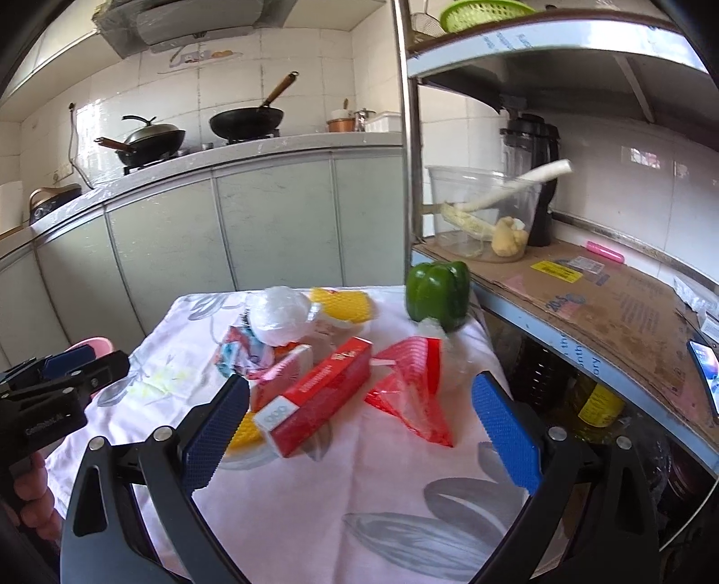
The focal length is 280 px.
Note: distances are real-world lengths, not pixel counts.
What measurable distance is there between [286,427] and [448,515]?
5.67 inches

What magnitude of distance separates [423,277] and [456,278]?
40 millimetres

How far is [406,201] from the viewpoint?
52.3 centimetres

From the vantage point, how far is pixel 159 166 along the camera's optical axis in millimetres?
595

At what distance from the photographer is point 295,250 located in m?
0.933

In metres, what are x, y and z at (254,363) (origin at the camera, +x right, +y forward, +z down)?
(-0.108, 0.262, 0.067)

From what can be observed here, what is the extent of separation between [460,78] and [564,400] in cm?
81.3

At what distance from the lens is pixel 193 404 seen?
0.252 meters

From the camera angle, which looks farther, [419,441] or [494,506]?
[419,441]

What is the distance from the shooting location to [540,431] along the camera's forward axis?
6.5 centimetres

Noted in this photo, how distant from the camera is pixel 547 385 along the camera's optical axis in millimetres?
554

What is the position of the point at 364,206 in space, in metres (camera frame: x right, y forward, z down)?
(0.012, 0.974, -0.333)

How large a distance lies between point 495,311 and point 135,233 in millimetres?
981

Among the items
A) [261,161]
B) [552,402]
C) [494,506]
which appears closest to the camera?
[494,506]

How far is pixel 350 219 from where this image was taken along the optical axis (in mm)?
972

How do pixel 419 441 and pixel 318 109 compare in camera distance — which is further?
pixel 318 109

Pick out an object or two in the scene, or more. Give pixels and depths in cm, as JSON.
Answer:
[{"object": "red plastic bag", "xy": [414, 386], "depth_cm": 19.9}, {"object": "green pepper", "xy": [436, 294], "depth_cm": 32.0}, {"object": "red box", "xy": [317, 399], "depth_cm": 22.5}, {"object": "pink carton", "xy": [282, 373], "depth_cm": 24.0}]

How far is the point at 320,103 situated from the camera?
1208 mm
